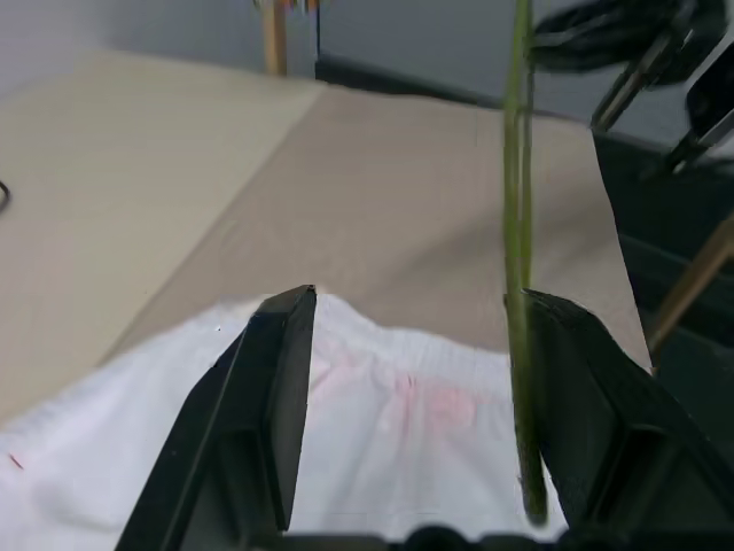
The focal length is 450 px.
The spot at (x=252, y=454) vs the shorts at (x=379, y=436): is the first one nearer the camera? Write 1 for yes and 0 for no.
1
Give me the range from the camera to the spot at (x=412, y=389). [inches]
~12.0 in
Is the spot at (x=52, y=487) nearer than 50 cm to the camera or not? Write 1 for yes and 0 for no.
1
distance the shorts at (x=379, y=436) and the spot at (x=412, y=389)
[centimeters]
~4.0 cm
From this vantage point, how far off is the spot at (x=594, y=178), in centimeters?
~56.8 cm
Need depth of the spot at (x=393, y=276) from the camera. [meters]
~0.419 m
